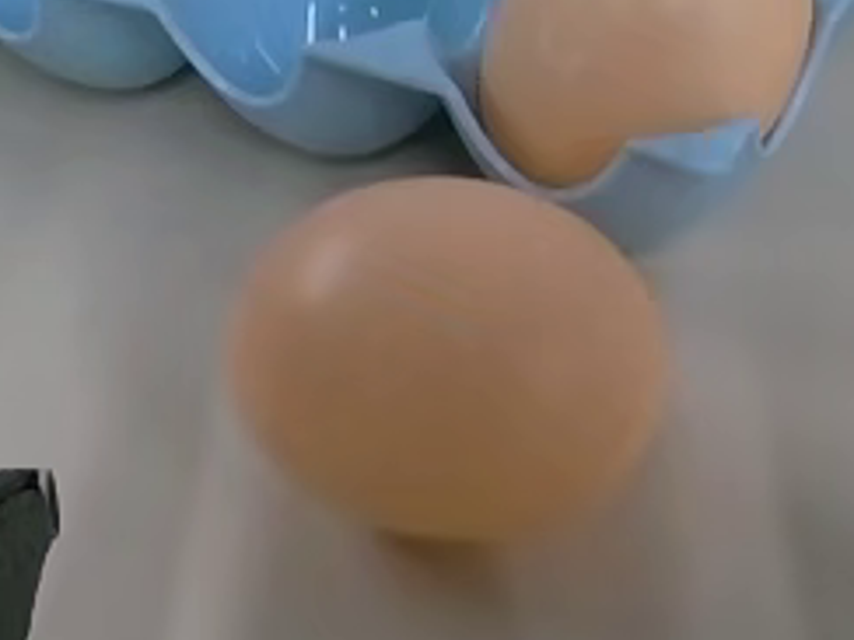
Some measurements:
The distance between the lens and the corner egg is 14 centimetres.
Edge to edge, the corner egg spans 5 centimetres.
